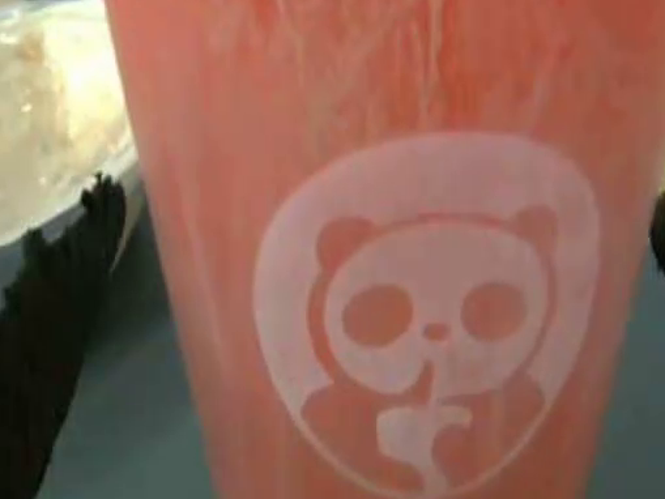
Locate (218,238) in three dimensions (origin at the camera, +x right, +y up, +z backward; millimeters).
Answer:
(-13, 1, -75)

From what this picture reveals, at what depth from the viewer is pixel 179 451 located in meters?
0.220

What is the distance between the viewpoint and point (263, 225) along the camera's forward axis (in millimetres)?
71

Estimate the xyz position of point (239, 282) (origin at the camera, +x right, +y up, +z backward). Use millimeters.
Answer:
(-11, -3, -77)

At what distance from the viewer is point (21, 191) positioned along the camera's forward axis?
30.3 centimetres

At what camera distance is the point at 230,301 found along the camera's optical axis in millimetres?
79

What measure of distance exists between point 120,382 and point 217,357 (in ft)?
0.559

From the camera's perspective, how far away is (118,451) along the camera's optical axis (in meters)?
0.221

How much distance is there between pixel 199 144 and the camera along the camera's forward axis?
0.232ft

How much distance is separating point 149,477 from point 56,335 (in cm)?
12.8

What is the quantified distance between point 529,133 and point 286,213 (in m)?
0.026

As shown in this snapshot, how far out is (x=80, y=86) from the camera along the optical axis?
32.5 centimetres

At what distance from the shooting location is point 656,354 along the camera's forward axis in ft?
0.785

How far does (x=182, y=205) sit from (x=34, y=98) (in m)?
0.283
